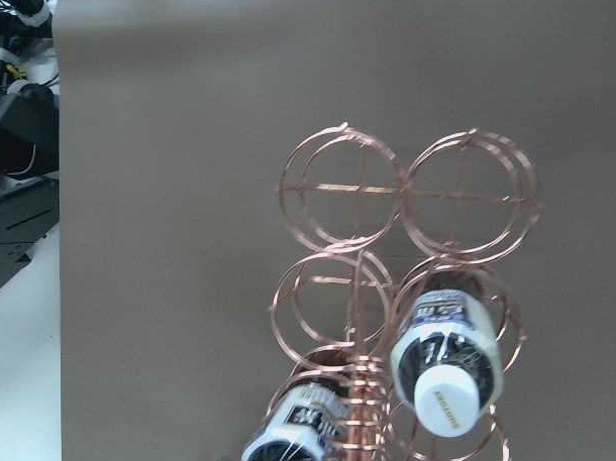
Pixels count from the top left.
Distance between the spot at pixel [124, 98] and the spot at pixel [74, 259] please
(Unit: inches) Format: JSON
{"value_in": 7.0}
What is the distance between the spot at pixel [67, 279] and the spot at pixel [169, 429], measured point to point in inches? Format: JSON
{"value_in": 7.5}
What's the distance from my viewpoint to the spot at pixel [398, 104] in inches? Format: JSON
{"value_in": 18.1}
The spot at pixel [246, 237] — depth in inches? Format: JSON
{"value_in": 18.7}
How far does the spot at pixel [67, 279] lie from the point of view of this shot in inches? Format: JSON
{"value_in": 19.6}
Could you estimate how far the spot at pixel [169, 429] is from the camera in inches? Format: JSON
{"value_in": 19.0}
